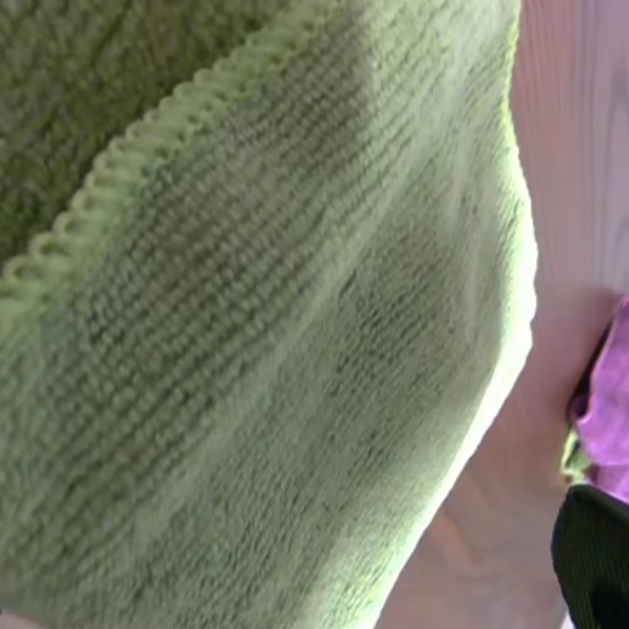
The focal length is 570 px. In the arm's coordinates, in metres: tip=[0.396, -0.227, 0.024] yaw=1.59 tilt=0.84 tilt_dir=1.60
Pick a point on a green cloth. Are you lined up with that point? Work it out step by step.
Green cloth: at (121, 247)
Spot straight below the gripper: (266, 516)
Offset right in the image: about -0.023 m
Offset up in the image: about 0.053 m
Image right, in the arm's axes = (cos(yaw), sin(yaw)) = (cos(1.59), sin(1.59)) = (-0.019, 1.000)
Image up, in the arm's axes = (-sin(yaw), cos(yaw)) = (-1.000, -0.019)
Move = offset right * image right + offset up * image up = -0.023 * (-0.019, 1.000) + 0.053 * (-1.000, -0.019) = (-0.053, -0.024) m
Goal = tip + move = (0.396, -0.227) + (-0.053, -0.024) = (0.343, -0.251) m
Length of the move = sqrt((-0.053)^2 + (-0.024)^2) = 0.058 m
Lined up (within 0.02 m)? 0.058 >= 0.02, so no
